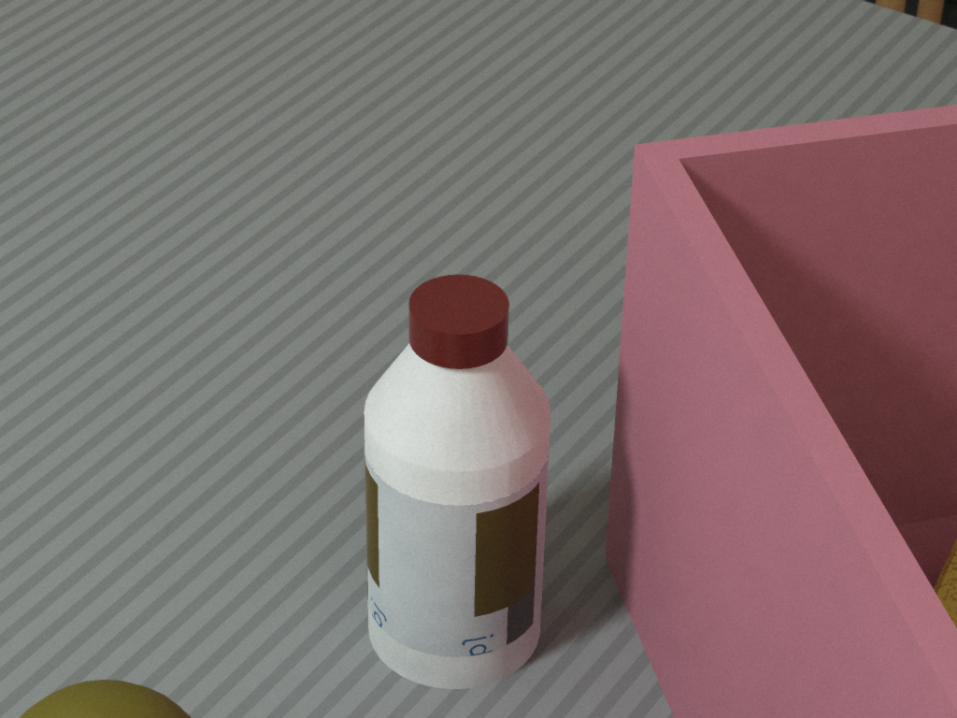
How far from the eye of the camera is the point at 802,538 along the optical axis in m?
0.565

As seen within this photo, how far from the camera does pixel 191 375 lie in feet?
2.765

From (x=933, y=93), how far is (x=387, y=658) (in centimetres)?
44.1

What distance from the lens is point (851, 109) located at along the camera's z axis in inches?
39.53

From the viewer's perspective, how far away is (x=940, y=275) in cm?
71.1

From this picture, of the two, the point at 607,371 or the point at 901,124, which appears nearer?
the point at 901,124

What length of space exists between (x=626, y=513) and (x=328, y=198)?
0.267 meters

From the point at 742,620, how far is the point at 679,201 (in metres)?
0.122

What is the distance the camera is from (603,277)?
898mm

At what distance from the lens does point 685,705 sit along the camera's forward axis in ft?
2.273

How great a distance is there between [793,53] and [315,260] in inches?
10.95

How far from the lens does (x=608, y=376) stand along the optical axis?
0.847 meters

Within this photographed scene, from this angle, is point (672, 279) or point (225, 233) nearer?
point (672, 279)

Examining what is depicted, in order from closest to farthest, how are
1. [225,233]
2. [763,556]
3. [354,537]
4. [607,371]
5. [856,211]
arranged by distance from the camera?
[763,556] → [856,211] → [354,537] → [607,371] → [225,233]

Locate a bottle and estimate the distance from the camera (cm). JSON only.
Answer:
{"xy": [456, 493], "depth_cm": 66.4}

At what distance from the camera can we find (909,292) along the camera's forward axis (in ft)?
2.335

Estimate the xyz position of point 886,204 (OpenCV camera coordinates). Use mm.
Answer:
(128, -48, 687)

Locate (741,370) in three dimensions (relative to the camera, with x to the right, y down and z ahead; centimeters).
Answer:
(7.1, 0.3, 59.3)
